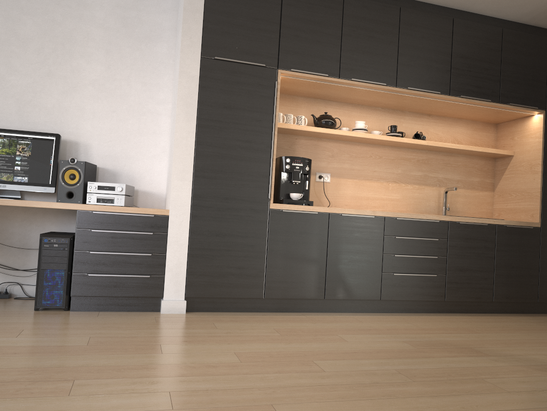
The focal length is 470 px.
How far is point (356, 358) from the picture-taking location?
255cm

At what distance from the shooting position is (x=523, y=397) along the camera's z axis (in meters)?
2.09

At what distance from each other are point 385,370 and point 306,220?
1573 millimetres

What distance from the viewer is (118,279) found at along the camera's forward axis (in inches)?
132

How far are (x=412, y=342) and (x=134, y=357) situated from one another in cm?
171

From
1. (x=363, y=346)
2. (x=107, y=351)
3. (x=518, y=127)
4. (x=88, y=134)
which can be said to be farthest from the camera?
(x=518, y=127)

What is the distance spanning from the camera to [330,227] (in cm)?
380

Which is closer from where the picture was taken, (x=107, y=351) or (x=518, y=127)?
(x=107, y=351)

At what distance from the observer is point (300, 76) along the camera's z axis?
377 cm

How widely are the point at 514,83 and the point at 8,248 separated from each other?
14.9 ft

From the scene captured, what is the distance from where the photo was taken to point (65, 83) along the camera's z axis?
382 cm

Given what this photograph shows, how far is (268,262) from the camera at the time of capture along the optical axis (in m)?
3.65

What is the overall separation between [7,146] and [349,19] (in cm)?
285

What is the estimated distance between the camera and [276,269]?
3.67 meters

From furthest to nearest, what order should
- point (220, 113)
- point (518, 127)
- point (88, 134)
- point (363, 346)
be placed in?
point (518, 127)
point (88, 134)
point (220, 113)
point (363, 346)

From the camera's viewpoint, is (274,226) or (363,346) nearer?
(363,346)

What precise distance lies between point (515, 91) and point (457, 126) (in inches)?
25.8

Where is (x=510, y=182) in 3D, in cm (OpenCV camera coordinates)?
(238, -23, 476)

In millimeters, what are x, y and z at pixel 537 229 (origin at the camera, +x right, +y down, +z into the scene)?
(2444, 220, 4383)

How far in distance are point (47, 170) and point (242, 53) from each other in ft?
5.67

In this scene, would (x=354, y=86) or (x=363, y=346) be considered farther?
(x=354, y=86)

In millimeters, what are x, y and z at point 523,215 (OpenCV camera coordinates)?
(2414, 100, 4569)

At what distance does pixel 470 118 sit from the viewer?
4.80m
